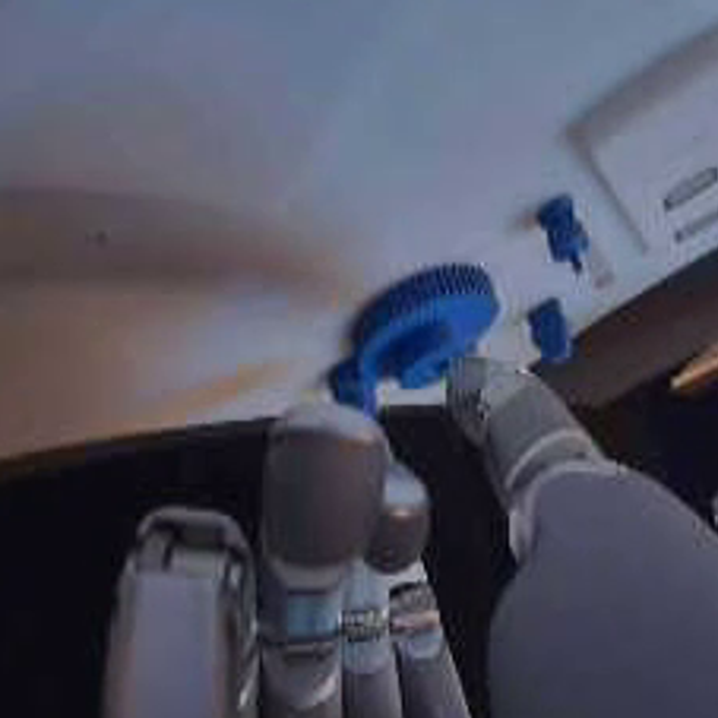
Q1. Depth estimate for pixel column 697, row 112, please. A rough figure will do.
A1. roughly 0.09 m

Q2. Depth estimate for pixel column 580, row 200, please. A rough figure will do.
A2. roughly 0.14 m

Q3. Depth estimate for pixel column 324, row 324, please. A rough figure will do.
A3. roughly 0.16 m

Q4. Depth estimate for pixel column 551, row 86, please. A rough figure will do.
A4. roughly 0.09 m

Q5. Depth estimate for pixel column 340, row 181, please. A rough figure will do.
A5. roughly 0.10 m

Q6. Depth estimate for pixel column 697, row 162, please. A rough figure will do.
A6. roughly 0.11 m

